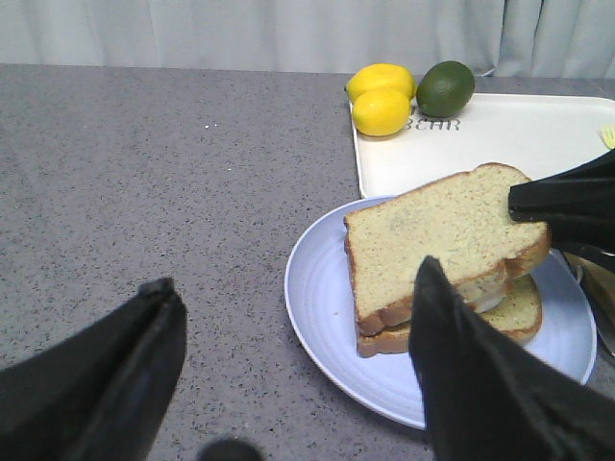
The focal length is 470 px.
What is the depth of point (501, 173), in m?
0.351
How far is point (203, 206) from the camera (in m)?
0.473
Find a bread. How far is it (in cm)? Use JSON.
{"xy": [443, 230], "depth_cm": 34.0}
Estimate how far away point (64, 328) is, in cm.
35.4
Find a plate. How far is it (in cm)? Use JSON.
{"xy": [327, 289], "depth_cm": 38.2}
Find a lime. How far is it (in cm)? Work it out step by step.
Pixel: (445, 88)
Opposite edges: (423, 76), (466, 104)
Size in pixels = sqrt((466 - 423)^2 + (104 - 76)^2) = 51 px
True size: about 6.5 cm
Distance from the camera = focal length * true size / size in pixels = 470 * 6.5 / 51 = 59.9 cm
